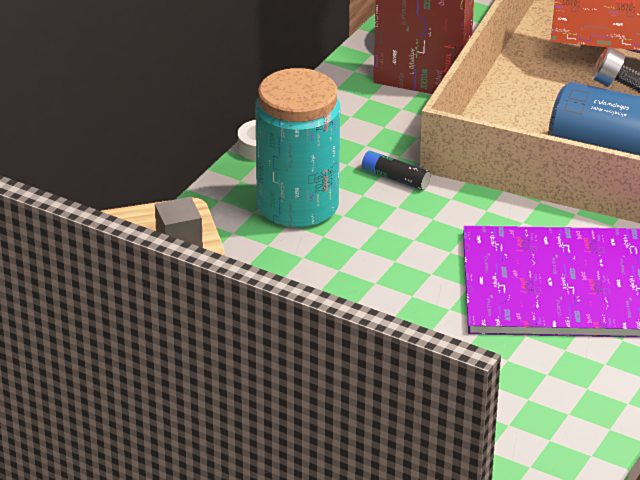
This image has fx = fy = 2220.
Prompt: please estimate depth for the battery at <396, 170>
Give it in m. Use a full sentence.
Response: The photo places the battery at <396, 170> at a depth of 2.25 m.

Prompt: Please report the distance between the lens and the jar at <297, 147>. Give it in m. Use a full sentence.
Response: Looking through the camera, the jar at <297, 147> is about 2.14 m away.

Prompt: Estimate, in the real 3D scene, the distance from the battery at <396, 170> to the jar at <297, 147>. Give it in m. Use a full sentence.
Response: distance from the battery at <396, 170> to the jar at <297, 147> is roughly 0.15 m

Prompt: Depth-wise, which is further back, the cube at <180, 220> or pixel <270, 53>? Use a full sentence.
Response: Comparing the cube at <180, 220> with pixel <270, 53>, the object at greater depth is pixel <270, 53>.

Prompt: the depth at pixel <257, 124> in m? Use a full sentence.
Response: Measured from the camera, pixel <257, 124> is 2.16 m away.

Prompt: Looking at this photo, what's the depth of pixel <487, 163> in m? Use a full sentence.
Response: The camera sees pixel <487, 163> at a depth of 2.24 m.

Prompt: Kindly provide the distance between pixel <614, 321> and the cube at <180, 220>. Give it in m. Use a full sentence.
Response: Going straight from pixel <614, 321> to the cube at <180, 220> covers 0.42 m.

